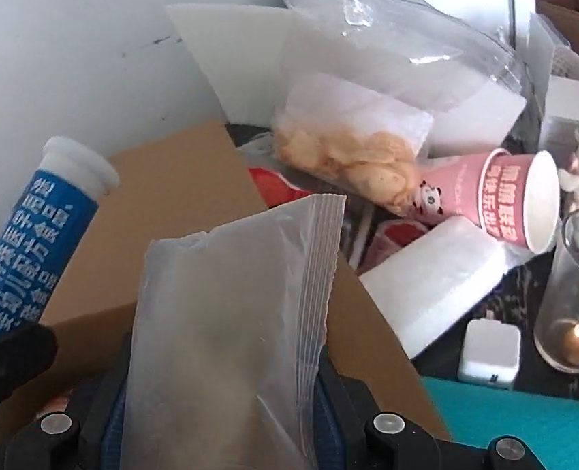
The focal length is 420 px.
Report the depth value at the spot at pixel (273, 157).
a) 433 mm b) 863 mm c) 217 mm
a) 433 mm
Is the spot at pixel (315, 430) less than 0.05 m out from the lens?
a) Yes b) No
b) No
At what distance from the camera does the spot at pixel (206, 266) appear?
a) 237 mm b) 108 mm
b) 108 mm
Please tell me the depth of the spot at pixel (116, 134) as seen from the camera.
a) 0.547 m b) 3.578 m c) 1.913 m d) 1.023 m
a) 0.547 m
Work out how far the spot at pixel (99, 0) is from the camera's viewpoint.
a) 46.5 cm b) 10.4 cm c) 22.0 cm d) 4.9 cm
a) 46.5 cm
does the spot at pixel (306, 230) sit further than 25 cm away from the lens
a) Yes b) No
b) No
